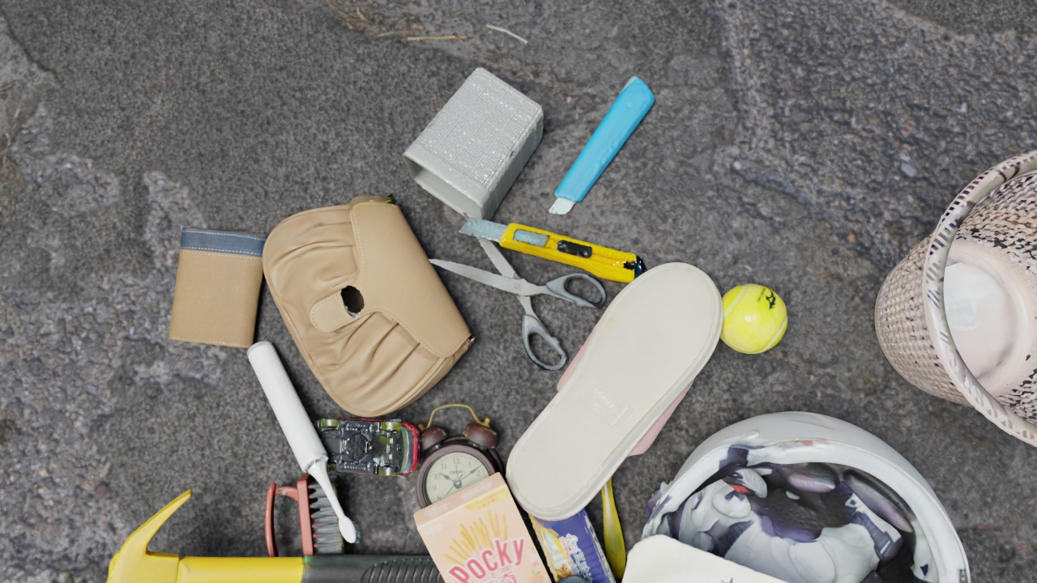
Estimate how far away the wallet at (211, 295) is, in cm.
73.6
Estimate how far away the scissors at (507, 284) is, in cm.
71.0
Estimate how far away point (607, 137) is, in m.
0.734
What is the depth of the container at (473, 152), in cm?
71.4
